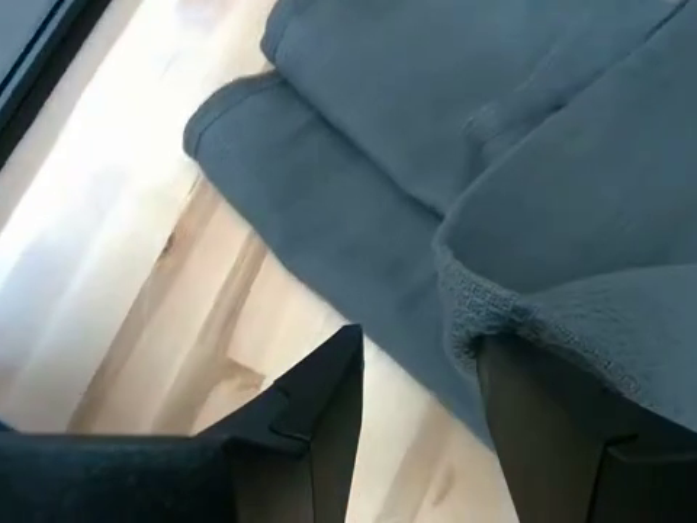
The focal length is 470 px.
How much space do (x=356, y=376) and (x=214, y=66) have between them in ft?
0.908

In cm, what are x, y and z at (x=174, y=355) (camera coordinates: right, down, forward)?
(-9.0, 4.9, 24.5)

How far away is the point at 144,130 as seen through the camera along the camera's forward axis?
0.300m

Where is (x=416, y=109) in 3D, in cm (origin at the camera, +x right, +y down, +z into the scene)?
(3.3, -7.3, 22.7)

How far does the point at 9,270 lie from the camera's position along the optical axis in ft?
0.940

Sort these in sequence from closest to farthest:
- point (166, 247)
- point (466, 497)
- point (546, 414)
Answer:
point (546, 414) < point (466, 497) < point (166, 247)

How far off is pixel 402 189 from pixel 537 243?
0.068 m

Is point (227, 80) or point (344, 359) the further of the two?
point (227, 80)

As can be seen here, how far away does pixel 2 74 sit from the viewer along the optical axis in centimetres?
32.5

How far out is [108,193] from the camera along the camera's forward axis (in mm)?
289

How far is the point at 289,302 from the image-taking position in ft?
0.790

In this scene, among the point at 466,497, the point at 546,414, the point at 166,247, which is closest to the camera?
the point at 546,414

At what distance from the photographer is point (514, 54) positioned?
0.224m

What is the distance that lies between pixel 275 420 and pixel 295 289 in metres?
0.181

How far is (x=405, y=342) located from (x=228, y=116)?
0.501ft

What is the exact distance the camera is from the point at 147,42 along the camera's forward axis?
32.5cm

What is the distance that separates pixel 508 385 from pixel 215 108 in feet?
0.753

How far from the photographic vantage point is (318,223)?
0.234 meters

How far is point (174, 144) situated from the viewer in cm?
29.1

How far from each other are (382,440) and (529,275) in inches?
3.83

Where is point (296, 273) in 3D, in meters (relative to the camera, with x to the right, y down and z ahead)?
(-0.026, 0.006, 0.236)

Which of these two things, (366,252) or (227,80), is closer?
(366,252)

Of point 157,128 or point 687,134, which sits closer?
point 687,134
